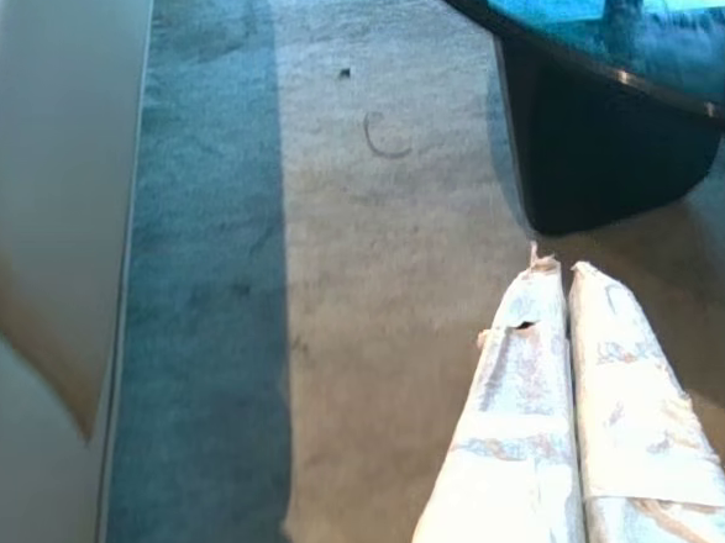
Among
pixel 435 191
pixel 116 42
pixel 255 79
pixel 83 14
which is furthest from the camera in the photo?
pixel 255 79

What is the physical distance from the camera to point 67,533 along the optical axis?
1.825ft

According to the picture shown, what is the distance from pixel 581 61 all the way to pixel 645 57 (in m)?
0.037

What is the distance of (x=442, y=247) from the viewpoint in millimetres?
953

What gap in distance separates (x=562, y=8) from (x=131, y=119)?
505mm

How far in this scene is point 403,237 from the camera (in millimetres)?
968

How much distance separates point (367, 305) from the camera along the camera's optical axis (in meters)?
0.910

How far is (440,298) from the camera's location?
90.6 centimetres

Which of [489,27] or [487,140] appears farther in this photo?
[487,140]

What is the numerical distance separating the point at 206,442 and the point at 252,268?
0.740 ft

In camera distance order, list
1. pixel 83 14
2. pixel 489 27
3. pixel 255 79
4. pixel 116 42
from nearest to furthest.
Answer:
pixel 489 27
pixel 83 14
pixel 116 42
pixel 255 79

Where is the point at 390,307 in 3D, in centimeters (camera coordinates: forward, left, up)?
(90.6, -3.4, -4.2)

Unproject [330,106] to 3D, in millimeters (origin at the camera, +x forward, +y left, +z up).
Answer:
(1135, 39, 223)

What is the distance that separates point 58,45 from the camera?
687mm

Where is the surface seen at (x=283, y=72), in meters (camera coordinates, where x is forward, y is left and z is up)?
(1.191, 0.106, 0.281)

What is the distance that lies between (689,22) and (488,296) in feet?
1.509

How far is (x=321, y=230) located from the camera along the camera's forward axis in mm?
990

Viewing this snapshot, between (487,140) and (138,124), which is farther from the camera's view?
(487,140)

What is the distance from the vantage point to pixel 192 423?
2.761ft

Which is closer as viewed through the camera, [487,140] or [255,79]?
[487,140]

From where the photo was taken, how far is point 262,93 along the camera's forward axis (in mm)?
1163

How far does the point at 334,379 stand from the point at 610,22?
0.493 meters

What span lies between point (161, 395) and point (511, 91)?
47.5 centimetres
